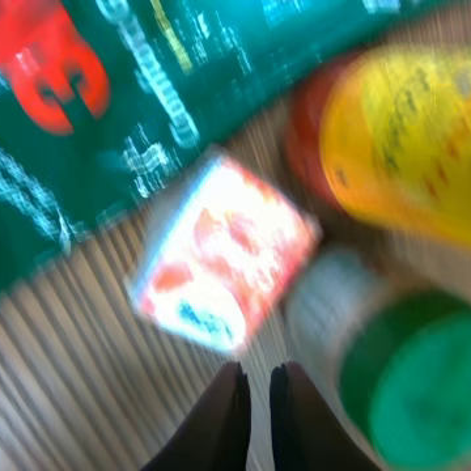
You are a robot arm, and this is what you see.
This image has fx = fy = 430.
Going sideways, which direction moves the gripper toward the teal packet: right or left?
Left.

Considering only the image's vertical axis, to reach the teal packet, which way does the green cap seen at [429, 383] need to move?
Up.

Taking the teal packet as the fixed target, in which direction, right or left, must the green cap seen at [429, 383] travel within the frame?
Left.

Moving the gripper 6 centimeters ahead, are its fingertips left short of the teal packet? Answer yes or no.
Yes.

